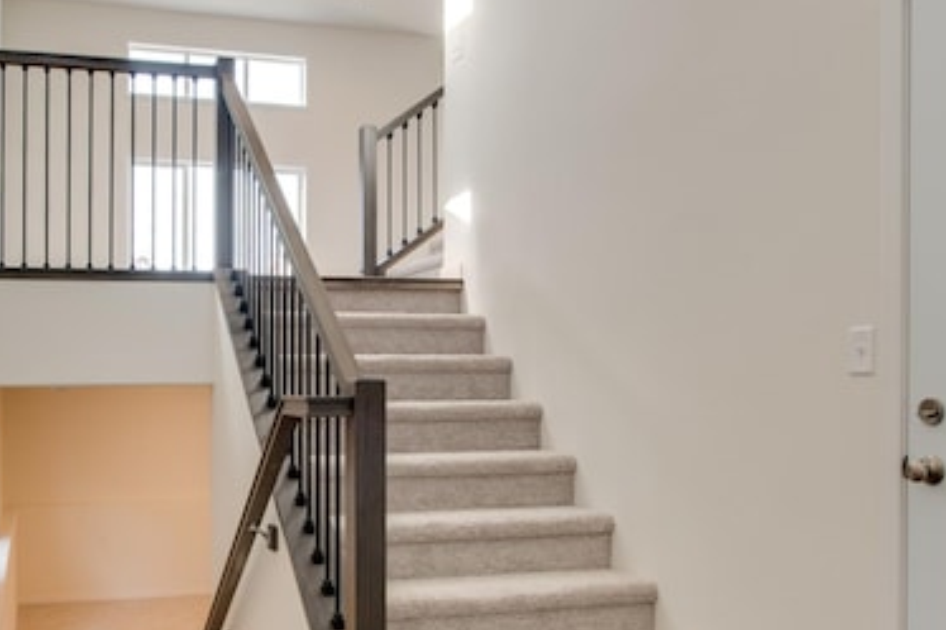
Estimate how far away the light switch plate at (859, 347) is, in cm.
238.5
